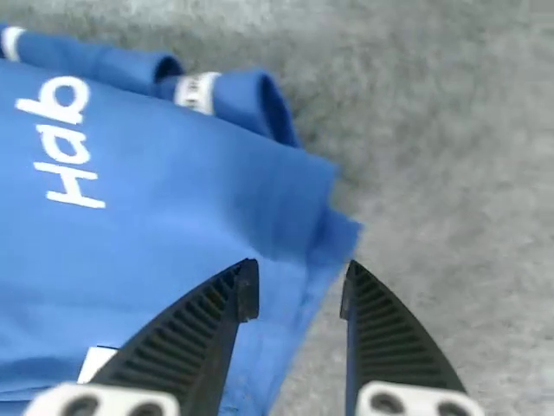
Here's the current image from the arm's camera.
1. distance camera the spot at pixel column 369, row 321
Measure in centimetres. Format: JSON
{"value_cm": 10.1}
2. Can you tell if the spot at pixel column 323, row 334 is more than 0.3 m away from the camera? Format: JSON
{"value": false}
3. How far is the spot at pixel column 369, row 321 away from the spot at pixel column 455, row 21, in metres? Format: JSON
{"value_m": 0.107}
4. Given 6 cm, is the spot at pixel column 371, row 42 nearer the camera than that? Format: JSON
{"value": false}
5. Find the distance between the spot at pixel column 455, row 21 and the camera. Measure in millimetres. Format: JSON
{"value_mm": 136}
